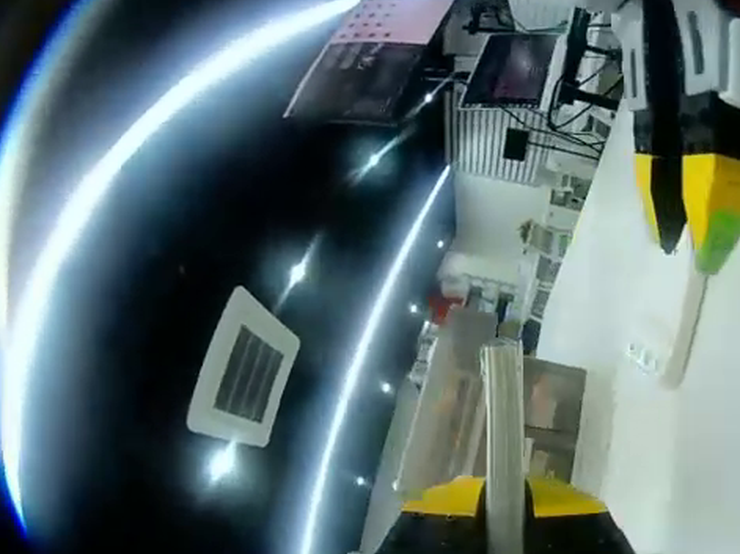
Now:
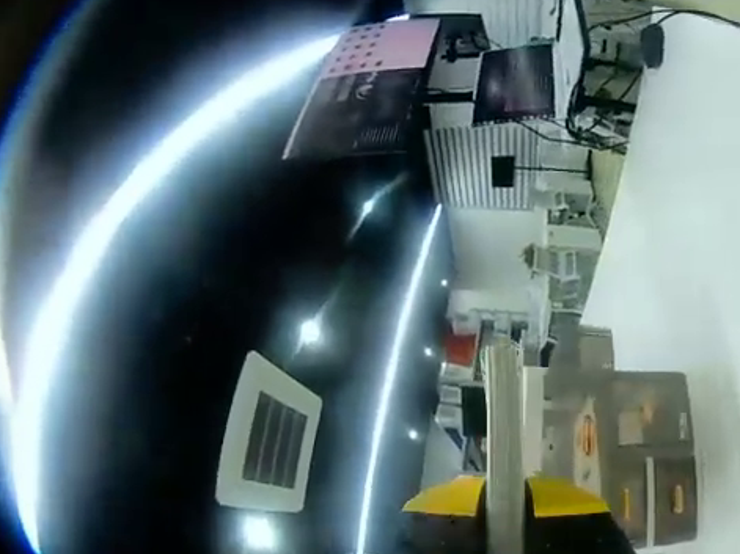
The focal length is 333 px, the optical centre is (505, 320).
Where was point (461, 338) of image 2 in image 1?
[448, 300]
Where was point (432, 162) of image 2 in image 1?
[448, 124]
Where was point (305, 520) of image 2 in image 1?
[269, 454]
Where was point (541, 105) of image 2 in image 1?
[529, 95]
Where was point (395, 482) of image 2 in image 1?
[362, 429]
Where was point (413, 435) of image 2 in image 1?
[386, 388]
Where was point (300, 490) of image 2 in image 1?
[268, 425]
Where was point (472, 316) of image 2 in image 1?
[462, 280]
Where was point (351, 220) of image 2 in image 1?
[350, 176]
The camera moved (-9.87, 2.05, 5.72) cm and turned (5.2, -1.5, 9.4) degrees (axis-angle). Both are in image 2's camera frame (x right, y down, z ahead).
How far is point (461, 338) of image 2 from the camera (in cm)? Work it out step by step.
Same point in image 1: (448, 300)
Lens distortion: small
Corrected for the turn = (448, 300) rotated by (-5.2, 1.5, -9.4) degrees = (457, 339)
Shift in x = 457 − 461 = -4 px, too small to triangulate
Depth by eye ≈ 593.3 cm
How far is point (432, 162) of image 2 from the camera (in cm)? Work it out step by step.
Same point in image 1: (448, 124)
Lens distortion: too large to triangulate
Depth by eye ≈ 471.4 cm
